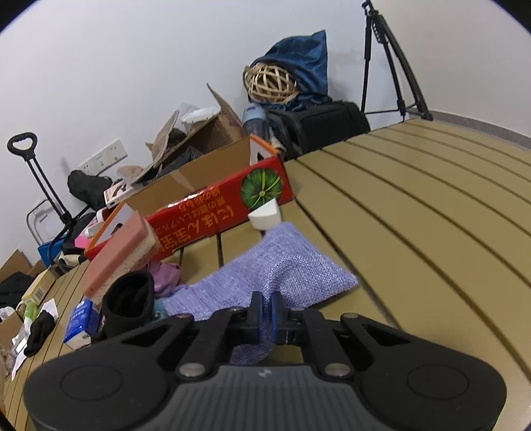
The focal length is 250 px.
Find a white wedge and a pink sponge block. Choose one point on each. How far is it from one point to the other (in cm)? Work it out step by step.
White wedge: at (265, 215), depth: about 29.1 cm
Pink sponge block: at (119, 249), depth: about 21.0 cm
Difference across the image: about 14.6 cm
Depth difference = 29.1 - 21.0 = 8.1 cm
Distance = sqrt(difference across the image^2 + depth difference^2) = sqrt(14.6^2 + 8.1^2) = 16.7 cm
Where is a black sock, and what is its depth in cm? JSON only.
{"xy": [129, 302], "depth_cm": 18.0}
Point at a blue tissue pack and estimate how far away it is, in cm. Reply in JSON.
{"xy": [79, 321], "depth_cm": 23.9}
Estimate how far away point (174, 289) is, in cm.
24.9
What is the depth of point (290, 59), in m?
0.699
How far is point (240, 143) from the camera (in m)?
0.493
